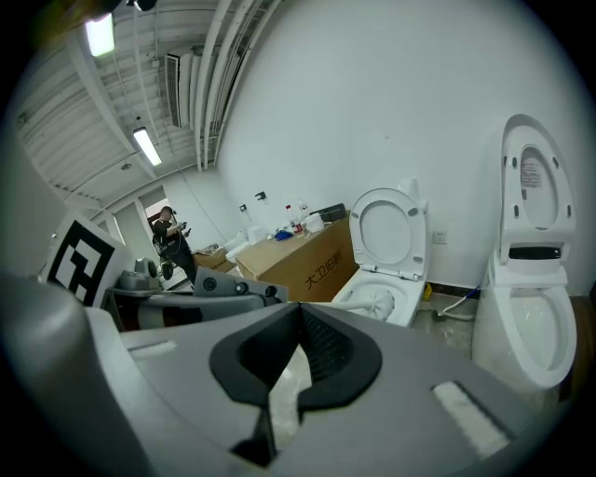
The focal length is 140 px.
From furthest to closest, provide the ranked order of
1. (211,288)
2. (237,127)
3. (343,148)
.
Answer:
(237,127) > (343,148) > (211,288)

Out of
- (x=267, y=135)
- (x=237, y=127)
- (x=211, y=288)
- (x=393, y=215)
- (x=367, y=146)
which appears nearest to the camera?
(x=211, y=288)

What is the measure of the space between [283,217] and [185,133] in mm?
2576

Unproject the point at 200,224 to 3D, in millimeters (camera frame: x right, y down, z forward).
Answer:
(-2620, -290, 3203)

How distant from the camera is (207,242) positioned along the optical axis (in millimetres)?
3281

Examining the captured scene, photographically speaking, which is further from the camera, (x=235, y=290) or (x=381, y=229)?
(x=381, y=229)

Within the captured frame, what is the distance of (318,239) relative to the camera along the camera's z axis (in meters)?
0.820

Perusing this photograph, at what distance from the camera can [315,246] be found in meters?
0.804

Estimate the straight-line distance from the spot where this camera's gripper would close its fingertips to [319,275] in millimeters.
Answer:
759

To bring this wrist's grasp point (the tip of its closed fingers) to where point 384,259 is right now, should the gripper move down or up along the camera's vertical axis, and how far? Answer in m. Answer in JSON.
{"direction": "down", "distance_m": 0.059}

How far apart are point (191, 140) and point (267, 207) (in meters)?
2.354

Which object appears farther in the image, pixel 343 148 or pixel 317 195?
pixel 317 195

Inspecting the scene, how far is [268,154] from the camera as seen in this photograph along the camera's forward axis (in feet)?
4.603

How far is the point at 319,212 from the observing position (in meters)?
0.985

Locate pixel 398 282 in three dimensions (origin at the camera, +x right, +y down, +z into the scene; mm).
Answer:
(454, 219, 567)

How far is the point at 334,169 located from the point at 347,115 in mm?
365

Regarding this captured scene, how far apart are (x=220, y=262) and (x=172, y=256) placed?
0.895m

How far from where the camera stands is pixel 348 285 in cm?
69.3

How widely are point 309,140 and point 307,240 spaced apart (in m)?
0.782

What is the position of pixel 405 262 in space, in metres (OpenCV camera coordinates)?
(0.451, 0.113, 0.522)

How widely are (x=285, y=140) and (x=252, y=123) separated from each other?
651 millimetres

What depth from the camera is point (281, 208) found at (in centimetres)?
170.2

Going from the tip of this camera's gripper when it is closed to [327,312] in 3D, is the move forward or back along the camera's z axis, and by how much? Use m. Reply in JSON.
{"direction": "back", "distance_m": 0.020}

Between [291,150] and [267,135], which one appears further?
[267,135]

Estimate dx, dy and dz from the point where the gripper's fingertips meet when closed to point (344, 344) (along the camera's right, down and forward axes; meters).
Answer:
(0.029, 0.004, -0.045)

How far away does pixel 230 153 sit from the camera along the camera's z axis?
216.1 centimetres

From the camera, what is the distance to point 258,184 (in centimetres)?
189.6
